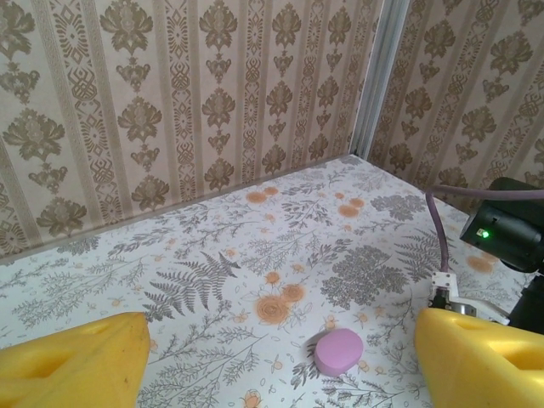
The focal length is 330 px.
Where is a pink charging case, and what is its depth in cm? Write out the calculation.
Pixel: (338, 350)
Endpoints: (316, 366), (359, 337)
Size in the image = √((359 − 316)² + (366 − 337)²) = 52 px
Physical size ≈ 6.1 cm
Distance = focal length × physical size ÷ size in the image = 330 × 6.1 ÷ 52 = 38.7 cm
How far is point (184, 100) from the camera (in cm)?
55.2
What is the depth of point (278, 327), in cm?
41.6
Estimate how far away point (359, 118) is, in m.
0.87
